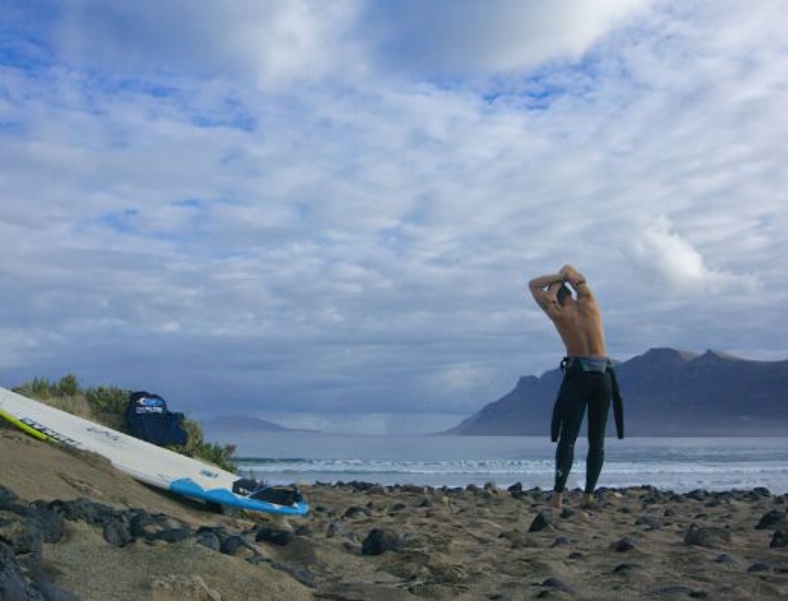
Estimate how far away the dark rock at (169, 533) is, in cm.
393.2
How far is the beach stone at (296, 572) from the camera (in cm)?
380.3
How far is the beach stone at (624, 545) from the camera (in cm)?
557.0
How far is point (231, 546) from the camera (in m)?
4.06
